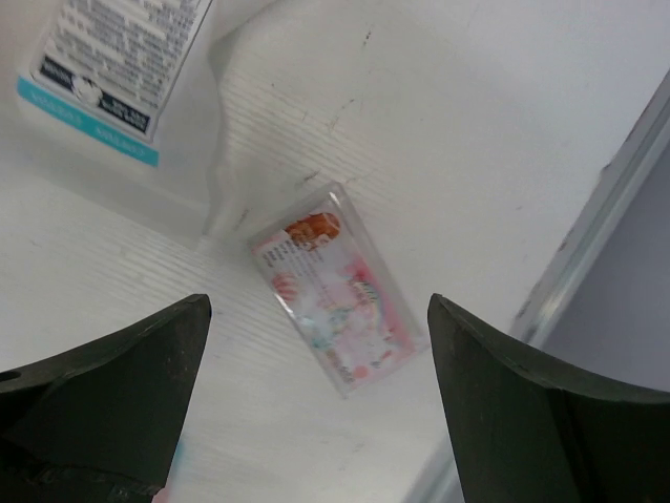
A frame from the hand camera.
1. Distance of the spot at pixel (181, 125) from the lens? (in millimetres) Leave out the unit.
174
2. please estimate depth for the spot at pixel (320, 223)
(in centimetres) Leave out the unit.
23.6
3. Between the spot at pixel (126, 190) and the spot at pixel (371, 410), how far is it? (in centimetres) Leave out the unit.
19.7
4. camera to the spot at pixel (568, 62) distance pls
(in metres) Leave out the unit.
0.239
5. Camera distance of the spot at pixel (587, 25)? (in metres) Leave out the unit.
0.236
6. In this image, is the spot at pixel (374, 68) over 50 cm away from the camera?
nope
